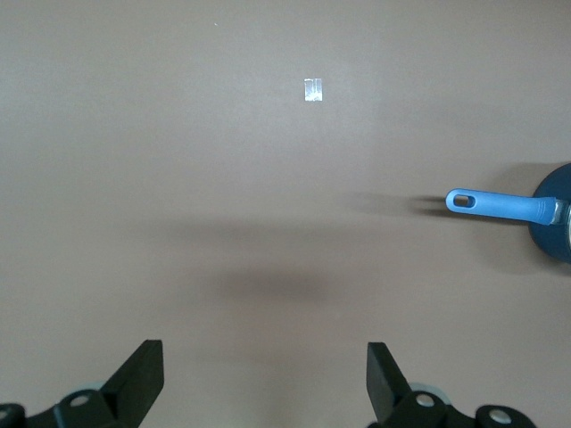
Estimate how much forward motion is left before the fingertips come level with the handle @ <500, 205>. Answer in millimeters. 289 mm.
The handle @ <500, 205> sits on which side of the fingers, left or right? Right.
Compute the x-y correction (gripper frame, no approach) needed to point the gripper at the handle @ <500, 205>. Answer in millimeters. 287 mm right, then 53 mm up.
